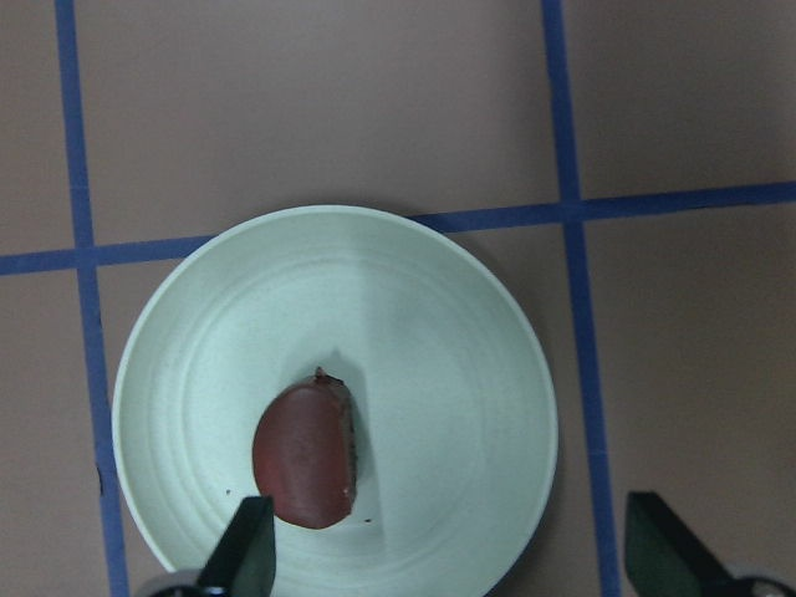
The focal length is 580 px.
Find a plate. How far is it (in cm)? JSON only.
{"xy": [361, 292], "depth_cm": 27.6}
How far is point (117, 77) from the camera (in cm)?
28.3
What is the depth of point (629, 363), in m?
0.277
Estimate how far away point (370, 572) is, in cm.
27.7
